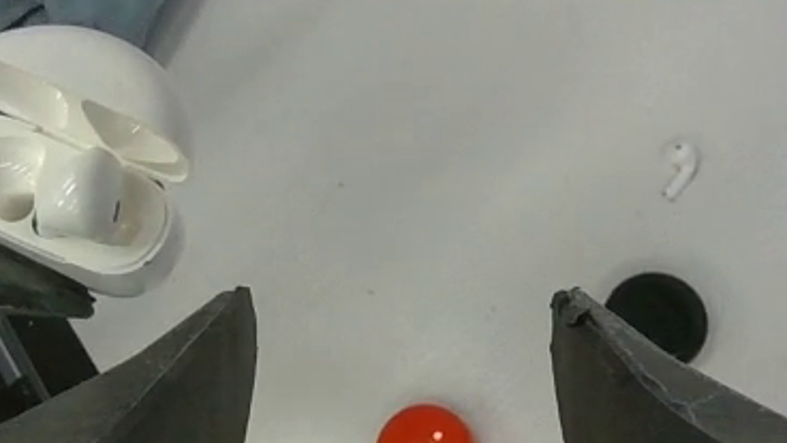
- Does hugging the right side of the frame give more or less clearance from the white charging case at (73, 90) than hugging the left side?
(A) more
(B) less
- A
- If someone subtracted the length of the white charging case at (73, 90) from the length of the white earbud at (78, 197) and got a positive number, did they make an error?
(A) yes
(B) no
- A
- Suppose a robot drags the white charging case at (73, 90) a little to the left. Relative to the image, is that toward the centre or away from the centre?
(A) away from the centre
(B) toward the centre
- A
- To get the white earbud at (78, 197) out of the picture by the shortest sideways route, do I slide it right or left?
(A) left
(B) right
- A
